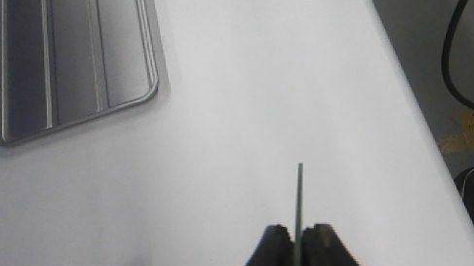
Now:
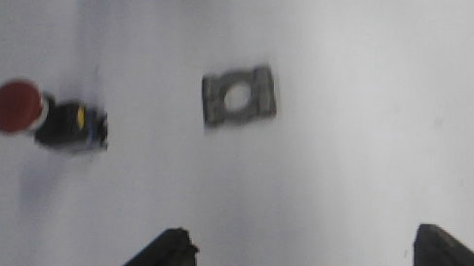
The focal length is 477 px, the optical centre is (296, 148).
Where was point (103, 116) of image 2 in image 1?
out of view
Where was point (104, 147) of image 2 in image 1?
out of view
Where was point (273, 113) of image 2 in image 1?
out of view
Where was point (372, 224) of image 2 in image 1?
out of view
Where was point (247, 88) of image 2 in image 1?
out of view
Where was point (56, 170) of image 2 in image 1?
out of view
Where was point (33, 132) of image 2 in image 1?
out of view
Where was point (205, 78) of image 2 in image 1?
out of view
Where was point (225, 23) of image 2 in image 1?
[96, 227]
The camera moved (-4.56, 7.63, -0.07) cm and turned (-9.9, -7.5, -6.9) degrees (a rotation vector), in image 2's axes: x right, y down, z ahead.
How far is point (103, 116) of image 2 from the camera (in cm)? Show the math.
In image 1: out of view, so can't triangulate
Depth by eye ≈ 37.5 cm
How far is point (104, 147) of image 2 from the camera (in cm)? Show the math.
In image 1: out of view, so can't triangulate
Depth by eye ≈ 36.9 cm
